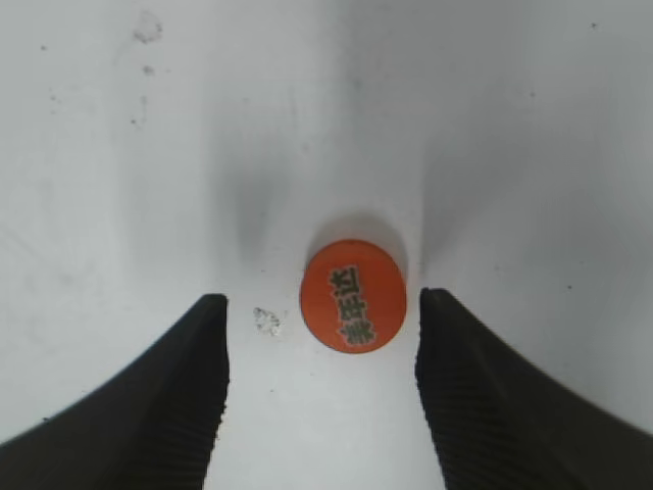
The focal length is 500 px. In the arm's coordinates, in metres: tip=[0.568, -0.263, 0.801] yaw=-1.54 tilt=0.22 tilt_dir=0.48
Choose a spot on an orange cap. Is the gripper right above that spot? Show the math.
Orange cap: pixel (352, 296)
Going straight down, the gripper lands at: (326, 315)
Error right in the picture ~ 0.007 m
Error up in the picture ~ 0.006 m
Picture right, in the arm's axes = (cos(yaw), sin(yaw)) = (cos(-1.54), sin(-1.54)) = (0.031, -1.000)
Picture up, in the arm's axes = (-sin(yaw), cos(yaw)) = (1.000, 0.031)
Move = error right * picture right + error up * picture up = 0.007 * (0.031, -1.000) + 0.006 * (1.000, 0.031) = (0.006, -0.007) m
Goal = tip + move = (0.568, -0.263) + (0.006, -0.007) = (0.574, -0.270) m
Length of the move = sqrt(0.006**2 + (-0.007)**2) = 0.009 m
Lined up (within 0.02 m)? 0.009 < 0.02, so yes
